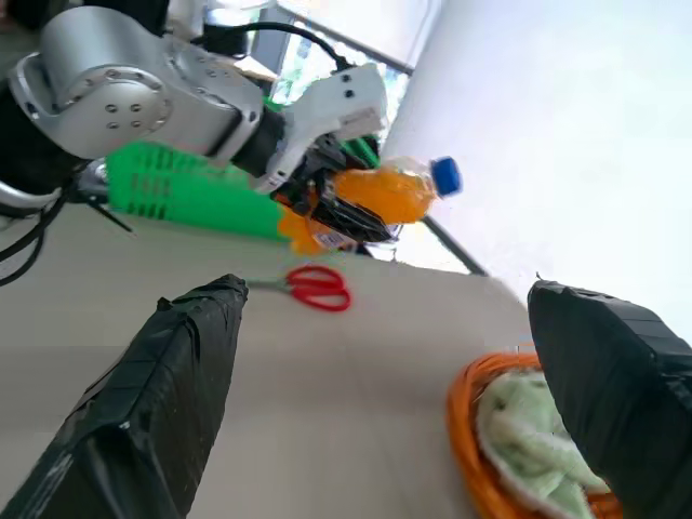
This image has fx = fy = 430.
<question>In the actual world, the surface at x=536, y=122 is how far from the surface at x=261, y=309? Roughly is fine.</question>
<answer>That's roughly 75 centimeters.</answer>
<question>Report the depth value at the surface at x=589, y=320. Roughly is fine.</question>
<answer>Approximately 8 centimeters.</answer>
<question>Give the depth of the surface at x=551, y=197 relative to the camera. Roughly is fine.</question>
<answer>86 centimeters, roughly.</answer>
